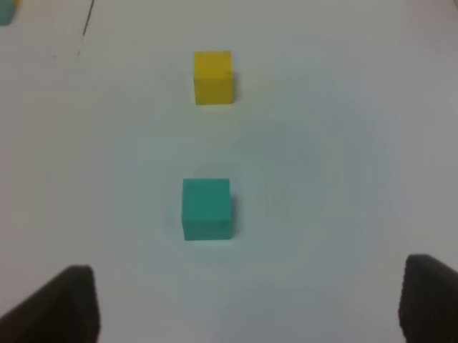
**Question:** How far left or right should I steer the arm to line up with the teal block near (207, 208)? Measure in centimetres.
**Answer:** Left: 1.5 centimetres

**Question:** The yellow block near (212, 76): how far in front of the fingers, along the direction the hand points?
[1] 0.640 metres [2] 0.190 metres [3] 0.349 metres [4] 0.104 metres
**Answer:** [3] 0.349 metres

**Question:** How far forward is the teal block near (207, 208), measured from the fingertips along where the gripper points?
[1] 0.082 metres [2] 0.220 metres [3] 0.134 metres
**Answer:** [2] 0.220 metres

